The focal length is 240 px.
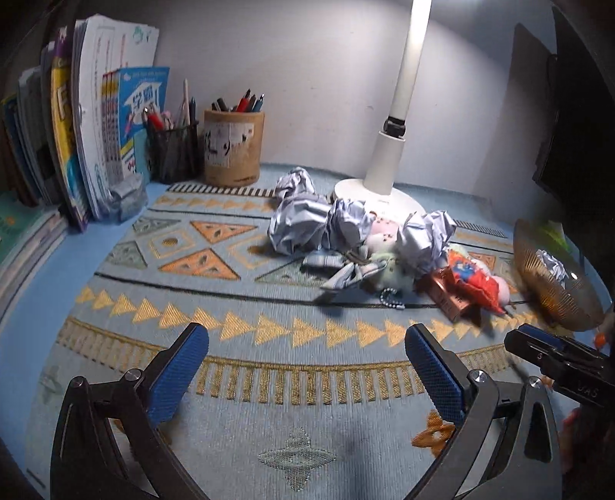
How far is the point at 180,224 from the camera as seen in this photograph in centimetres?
26.3

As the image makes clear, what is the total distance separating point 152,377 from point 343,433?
120 mm

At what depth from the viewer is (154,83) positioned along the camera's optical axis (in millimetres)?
250

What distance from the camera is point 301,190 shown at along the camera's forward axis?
298 mm

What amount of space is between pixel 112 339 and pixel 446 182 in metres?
0.604

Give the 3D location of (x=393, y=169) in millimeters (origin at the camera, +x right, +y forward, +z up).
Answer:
(145, 349, 143)

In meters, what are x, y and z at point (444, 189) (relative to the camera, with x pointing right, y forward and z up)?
(0.311, 0.447, 0.150)

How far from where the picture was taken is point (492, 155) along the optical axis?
38.1cm

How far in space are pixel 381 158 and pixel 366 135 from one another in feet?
0.261

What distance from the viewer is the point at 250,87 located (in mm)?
324

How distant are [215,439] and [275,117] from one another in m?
0.440

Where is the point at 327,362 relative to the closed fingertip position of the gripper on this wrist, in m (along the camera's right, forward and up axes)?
(0.017, 0.030, -0.043)

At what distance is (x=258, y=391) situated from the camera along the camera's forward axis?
13.6 centimetres

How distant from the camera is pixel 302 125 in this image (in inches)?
14.73

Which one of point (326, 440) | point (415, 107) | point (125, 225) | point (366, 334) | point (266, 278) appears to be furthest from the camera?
point (415, 107)

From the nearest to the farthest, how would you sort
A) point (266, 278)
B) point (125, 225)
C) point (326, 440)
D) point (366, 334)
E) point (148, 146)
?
point (326, 440) < point (366, 334) < point (266, 278) < point (125, 225) < point (148, 146)

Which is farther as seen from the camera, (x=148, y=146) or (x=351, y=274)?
(x=148, y=146)

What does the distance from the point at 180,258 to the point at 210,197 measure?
0.446 ft

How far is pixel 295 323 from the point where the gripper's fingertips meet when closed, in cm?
5.7

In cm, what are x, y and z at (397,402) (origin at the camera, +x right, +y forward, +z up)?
(6.7, 13.8, -10.5)

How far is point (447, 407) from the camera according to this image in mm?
61

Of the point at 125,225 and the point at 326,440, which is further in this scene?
the point at 125,225

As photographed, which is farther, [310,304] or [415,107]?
[415,107]

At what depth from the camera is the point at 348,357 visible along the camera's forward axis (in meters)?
0.166

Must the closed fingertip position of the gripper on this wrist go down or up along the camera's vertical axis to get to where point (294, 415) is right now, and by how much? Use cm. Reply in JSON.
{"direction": "down", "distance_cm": 6.7}

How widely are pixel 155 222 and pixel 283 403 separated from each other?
10.17 inches

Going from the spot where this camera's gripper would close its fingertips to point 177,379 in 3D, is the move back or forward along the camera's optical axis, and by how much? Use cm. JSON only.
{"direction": "back", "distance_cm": 5.7}
